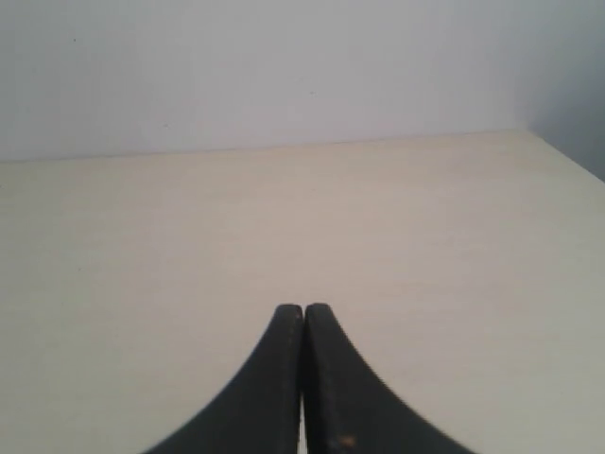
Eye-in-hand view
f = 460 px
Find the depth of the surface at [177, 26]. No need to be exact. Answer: The depth is 591 millimetres.
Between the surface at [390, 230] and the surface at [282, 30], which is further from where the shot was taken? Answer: the surface at [282, 30]
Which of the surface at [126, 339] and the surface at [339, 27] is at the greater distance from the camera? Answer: The surface at [339, 27] sits farther back.
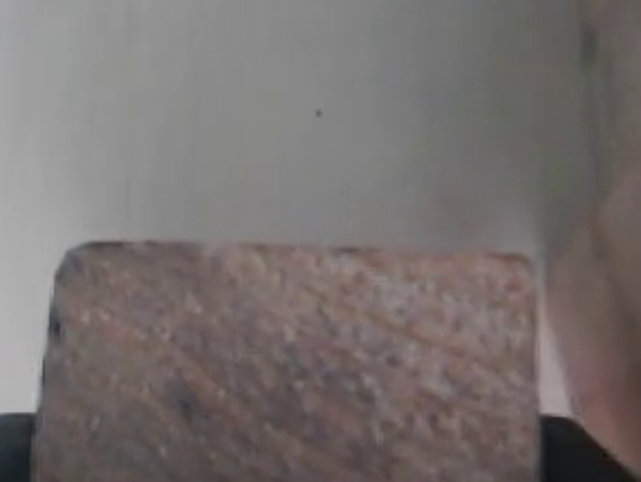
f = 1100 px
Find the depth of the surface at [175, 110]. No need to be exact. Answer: The depth is 178 millimetres.
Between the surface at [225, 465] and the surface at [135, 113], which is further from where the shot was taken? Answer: the surface at [135, 113]
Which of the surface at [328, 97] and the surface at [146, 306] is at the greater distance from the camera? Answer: The surface at [328, 97] sits farther back.
